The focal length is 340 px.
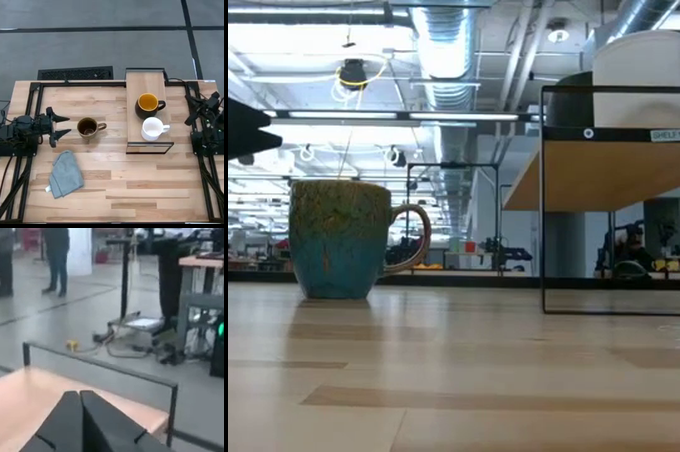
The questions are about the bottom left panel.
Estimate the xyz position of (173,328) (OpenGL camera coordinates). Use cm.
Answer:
(59.3, 12.1, -364.2)

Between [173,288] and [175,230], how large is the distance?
0.534 meters

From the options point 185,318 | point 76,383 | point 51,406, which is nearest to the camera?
point 51,406

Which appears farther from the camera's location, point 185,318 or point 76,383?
point 185,318

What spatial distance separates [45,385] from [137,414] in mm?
114

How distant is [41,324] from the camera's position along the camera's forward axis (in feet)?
13.146

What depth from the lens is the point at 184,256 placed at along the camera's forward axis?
3.353m

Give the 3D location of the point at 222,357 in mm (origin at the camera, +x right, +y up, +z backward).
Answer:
(851, -139, -2925)

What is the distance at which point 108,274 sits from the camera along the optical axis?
5852 millimetres

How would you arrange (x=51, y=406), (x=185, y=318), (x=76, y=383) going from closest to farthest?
(x=51, y=406) → (x=76, y=383) → (x=185, y=318)

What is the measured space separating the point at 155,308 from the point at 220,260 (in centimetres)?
126.1

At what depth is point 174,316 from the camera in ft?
11.799

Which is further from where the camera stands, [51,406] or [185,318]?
[185,318]

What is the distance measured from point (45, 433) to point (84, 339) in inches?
137.82

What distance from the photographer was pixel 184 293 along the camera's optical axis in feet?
10.442

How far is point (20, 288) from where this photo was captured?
520.6 cm

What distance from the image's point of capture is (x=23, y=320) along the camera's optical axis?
4.175 metres

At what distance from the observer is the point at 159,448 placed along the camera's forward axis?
71 millimetres

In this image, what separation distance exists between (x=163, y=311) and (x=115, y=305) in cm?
122.6

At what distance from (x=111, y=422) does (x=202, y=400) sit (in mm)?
2541

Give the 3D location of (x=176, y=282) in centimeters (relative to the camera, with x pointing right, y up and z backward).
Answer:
(59.2, 54.8, -346.1)

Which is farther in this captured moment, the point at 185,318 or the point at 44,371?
the point at 185,318

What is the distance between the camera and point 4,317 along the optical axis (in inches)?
165.30
